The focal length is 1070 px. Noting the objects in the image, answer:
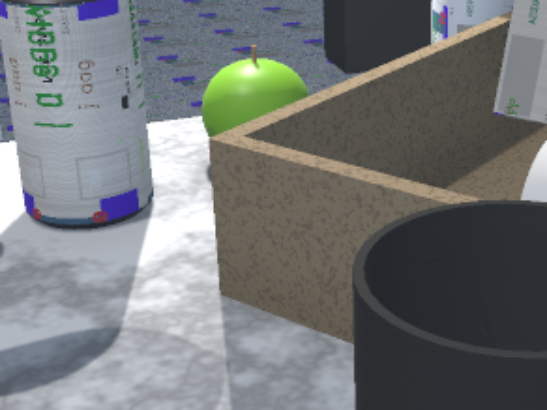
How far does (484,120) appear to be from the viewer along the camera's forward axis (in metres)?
0.623

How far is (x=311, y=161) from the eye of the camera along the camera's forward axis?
429 mm

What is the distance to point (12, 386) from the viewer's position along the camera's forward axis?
431 millimetres

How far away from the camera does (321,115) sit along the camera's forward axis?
0.498m

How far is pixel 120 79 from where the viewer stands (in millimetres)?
535

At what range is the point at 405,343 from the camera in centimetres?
25.5

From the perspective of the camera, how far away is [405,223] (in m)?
0.308

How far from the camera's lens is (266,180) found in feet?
1.456

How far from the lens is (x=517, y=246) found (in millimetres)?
321

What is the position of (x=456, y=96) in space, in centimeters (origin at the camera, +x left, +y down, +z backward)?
(-10.2, -6.1, -59.0)

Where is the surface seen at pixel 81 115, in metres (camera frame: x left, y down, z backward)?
(0.092, -0.044, -0.530)
